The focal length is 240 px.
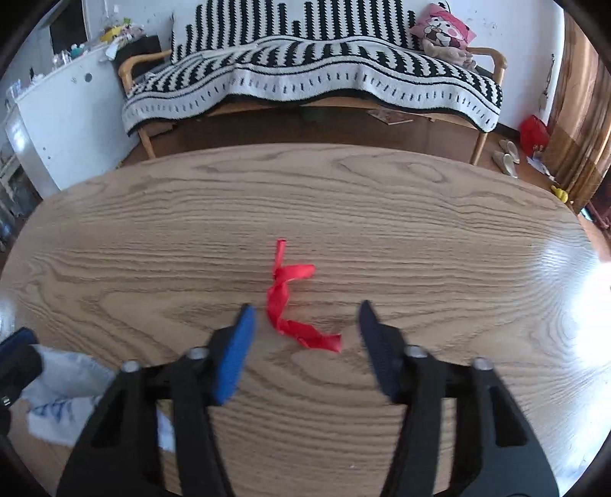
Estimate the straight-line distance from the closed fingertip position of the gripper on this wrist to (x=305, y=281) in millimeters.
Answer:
24

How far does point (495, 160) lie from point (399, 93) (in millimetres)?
901

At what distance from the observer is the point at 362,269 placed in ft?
0.487

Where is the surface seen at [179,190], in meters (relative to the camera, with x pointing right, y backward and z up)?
(-0.127, -0.205, 0.060)

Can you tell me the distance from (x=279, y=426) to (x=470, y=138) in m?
1.712

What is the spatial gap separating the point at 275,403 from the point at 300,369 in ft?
0.079

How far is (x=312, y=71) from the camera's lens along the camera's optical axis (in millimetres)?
607

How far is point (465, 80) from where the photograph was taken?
1.736 ft

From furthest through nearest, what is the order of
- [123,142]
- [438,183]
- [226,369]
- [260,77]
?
[123,142] > [260,77] > [438,183] > [226,369]

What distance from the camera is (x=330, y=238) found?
16.3 cm

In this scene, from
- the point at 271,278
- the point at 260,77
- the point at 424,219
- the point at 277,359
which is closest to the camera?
the point at 277,359

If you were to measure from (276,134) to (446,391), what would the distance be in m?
1.272

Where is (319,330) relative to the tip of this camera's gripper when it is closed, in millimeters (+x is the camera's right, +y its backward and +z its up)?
(6, 1, -9)

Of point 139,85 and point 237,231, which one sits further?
point 139,85

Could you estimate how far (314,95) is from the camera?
673mm

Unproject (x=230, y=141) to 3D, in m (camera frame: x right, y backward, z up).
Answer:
(-0.413, -1.128, 0.593)

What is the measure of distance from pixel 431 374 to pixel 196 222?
0.189 metres

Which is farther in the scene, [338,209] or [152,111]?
[152,111]

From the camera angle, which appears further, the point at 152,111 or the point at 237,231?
the point at 152,111

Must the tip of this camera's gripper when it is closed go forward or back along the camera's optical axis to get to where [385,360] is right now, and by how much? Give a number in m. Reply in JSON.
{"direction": "back", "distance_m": 0.051}

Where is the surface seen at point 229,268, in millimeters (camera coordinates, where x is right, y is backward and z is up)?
(-53, -153, -12)

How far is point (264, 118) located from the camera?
1.266 m

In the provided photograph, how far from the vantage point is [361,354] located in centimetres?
11.9

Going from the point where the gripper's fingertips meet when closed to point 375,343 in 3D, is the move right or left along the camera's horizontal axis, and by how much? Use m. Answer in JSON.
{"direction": "right", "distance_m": 0.028}

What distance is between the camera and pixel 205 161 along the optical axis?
0.755 ft

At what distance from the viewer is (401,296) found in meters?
0.136

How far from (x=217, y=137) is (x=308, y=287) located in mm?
1327
